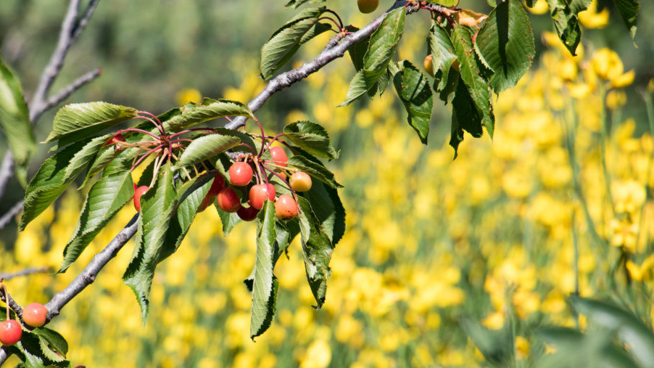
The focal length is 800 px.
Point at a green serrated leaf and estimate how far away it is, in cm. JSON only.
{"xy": [151, 236], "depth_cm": 51.5}
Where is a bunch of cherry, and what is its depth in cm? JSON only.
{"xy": [255, 191], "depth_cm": 56.0}
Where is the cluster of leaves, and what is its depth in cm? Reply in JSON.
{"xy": [185, 188], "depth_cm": 53.3}
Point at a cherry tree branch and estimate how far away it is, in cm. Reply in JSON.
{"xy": [54, 305], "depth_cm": 57.0}
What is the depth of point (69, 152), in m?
0.566
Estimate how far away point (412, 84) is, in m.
0.607
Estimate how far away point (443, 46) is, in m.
0.591
